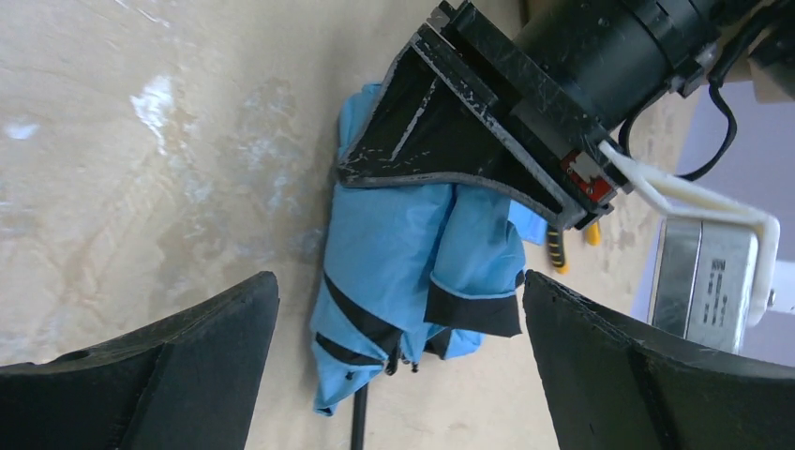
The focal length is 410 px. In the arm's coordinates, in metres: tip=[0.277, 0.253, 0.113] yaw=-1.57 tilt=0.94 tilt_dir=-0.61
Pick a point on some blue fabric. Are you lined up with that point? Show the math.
Blue fabric: pixel (410, 232)
Going straight down, the gripper lands at: (287, 264)
Error right in the image ~ 0.032 m
Error up in the image ~ 0.022 m
Image right, in the arm's axes = (cos(yaw), sin(yaw)) = (cos(-1.57), sin(-1.57)) = (0.001, -1.000)
Image up, in the arm's axes = (-sin(yaw), cos(yaw)) = (1.000, 0.001)
Move = error right * image right + error up * image up = 0.032 * (0.001, -1.000) + 0.022 * (1.000, 0.001) = (0.022, -0.032) m
Goal = tip + move = (0.277, 0.253) + (0.022, -0.032) = (0.299, 0.221) m
Length of the move = sqrt(0.022**2 + (-0.032)**2) = 0.039 m
Lined up (within 0.02 m)? 0.039 >= 0.02, so no
